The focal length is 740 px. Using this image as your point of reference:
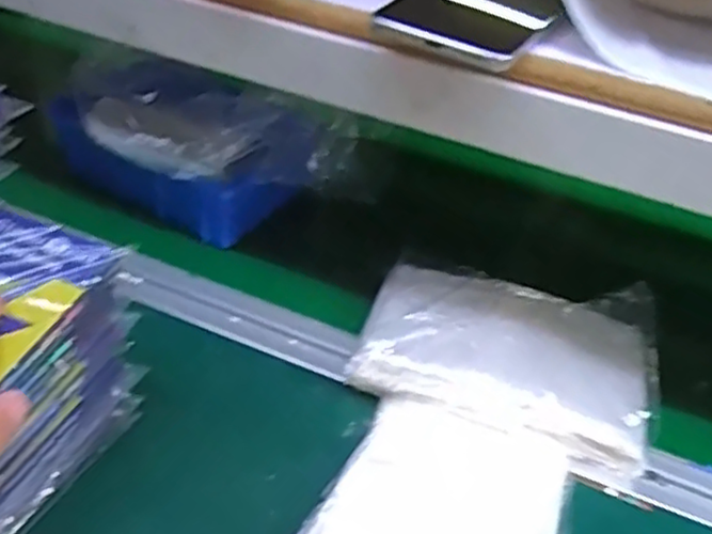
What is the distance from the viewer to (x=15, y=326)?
34.9cm

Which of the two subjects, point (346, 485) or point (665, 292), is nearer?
point (346, 485)

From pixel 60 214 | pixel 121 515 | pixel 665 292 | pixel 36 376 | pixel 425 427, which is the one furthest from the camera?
pixel 665 292

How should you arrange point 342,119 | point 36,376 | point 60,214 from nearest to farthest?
point 36,376
point 342,119
point 60,214

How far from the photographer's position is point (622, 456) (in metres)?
0.446

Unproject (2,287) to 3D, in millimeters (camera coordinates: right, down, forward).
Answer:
(-175, 10, 365)

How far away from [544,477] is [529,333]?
0.095m

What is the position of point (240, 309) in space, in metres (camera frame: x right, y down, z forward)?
(-0.086, 0.031, 0.551)

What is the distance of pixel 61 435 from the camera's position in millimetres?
396

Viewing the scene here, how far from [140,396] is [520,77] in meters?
0.284

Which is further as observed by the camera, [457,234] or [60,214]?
[457,234]

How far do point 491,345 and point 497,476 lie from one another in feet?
0.275

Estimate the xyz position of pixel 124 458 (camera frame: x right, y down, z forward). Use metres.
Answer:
(-0.133, 0.110, 0.425)

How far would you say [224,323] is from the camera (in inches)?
20.99

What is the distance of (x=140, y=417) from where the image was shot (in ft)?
1.461

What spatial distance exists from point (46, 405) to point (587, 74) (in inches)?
12.23

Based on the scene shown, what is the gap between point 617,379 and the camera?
1.535 ft

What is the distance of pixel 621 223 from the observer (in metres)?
0.802

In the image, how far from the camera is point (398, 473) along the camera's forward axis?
42.7cm

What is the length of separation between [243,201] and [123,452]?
215mm

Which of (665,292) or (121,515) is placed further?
(665,292)

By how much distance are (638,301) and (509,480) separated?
0.172 m

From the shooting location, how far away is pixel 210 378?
465mm
